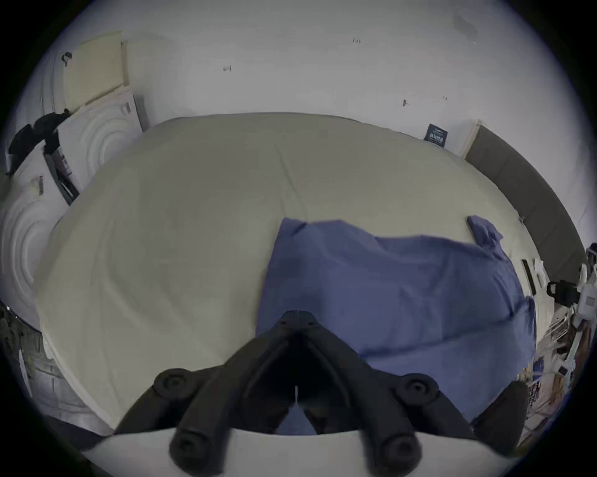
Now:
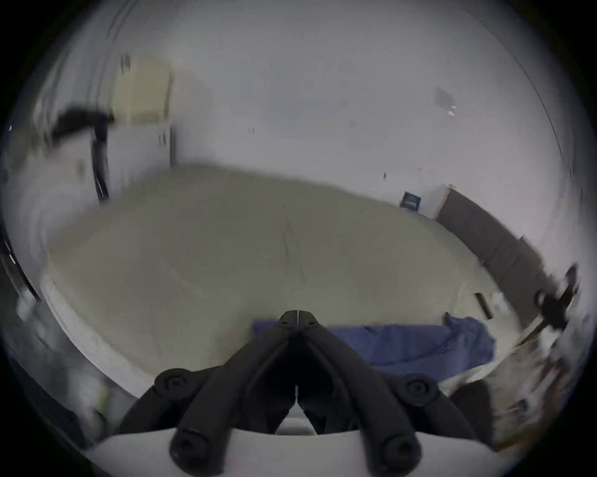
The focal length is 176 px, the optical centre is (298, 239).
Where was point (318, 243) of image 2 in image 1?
[325, 198]
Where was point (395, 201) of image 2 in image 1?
[418, 134]
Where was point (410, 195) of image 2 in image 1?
[435, 128]
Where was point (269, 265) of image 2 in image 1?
[238, 256]
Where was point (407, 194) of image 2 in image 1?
[431, 126]
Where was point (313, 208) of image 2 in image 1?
[315, 143]
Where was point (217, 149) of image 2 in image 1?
[191, 98]
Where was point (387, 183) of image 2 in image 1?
[407, 112]
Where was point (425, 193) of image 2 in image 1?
[451, 128]
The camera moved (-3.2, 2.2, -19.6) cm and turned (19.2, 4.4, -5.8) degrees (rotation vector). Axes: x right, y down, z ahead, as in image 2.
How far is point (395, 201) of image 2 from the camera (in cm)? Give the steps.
In image 1: (418, 134)
Lens distortion: too large to triangulate
Depth by eye ≈ 121.4 cm
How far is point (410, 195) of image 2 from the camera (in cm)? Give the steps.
In image 1: (435, 128)
Lens distortion: too large to triangulate
Depth by eye ≈ 117.9 cm
